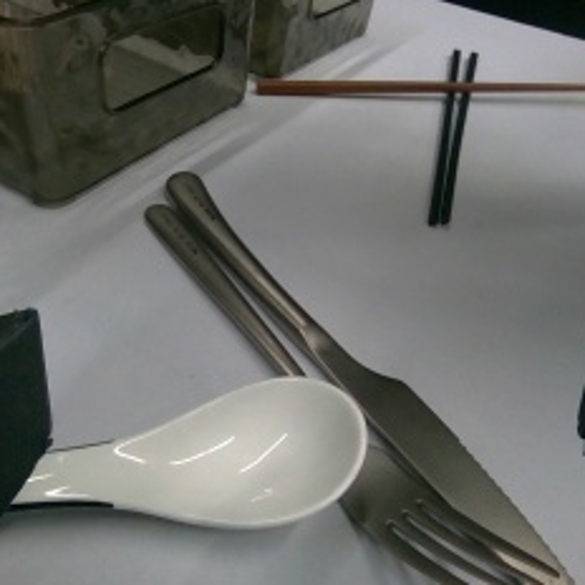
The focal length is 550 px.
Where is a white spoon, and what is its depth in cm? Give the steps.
Location: (243, 465)
Edge pixels: (174, 418), (209, 526)
Span in pixels = √((209 − 174)² + (526 − 418)²) = 114 px
Actual span ≈ 3.2 cm
Depth = focal length × actual span ÷ span in pixels = 550 × 3.2 ÷ 114 = 15.4 cm
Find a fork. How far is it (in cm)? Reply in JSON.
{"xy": [429, 538], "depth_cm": 14.8}
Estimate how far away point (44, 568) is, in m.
0.14
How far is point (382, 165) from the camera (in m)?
0.29
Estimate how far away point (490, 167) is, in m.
0.31
